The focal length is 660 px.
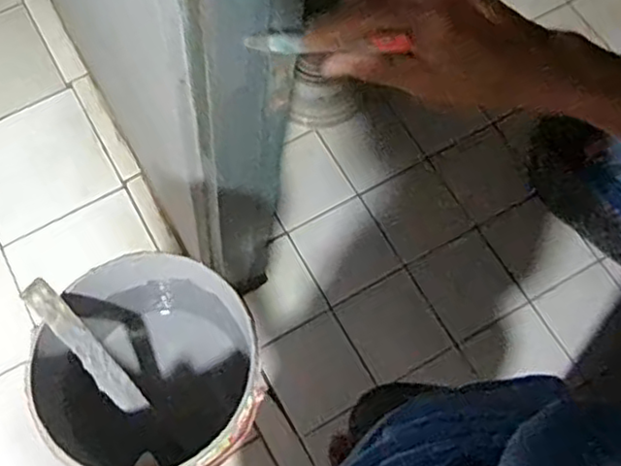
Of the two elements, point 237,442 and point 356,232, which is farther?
point 356,232

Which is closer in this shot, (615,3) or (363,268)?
(363,268)

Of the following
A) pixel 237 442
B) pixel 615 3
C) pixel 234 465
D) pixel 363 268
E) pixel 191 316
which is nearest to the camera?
pixel 237 442

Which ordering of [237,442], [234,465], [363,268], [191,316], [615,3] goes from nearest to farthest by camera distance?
[237,442] < [191,316] < [234,465] < [363,268] < [615,3]

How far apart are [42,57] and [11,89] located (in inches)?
4.61

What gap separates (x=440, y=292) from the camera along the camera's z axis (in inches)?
61.54

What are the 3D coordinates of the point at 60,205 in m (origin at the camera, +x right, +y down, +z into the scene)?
(-0.603, -0.066, 1.528)

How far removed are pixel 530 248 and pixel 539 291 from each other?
0.098m

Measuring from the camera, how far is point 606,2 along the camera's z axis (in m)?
1.886

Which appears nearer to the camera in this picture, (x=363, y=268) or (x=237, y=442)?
(x=237, y=442)

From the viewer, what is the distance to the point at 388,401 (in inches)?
36.96

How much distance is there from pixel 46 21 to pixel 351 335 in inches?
44.47

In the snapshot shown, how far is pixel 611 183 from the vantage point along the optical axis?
1.285m

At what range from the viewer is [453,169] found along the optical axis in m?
1.624

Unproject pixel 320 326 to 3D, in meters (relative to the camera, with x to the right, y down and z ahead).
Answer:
(0.016, 0.205, 1.501)

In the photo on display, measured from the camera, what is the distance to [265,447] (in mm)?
1429

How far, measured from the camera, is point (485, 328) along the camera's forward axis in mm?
1537

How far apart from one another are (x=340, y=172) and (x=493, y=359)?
1.740 ft

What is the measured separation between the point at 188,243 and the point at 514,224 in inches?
29.57

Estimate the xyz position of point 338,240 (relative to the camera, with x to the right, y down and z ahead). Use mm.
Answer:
(58, 14, 1563)

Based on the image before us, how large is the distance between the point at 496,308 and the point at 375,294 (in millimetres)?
263

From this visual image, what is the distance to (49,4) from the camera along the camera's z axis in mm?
1671

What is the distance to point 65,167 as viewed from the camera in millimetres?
1561
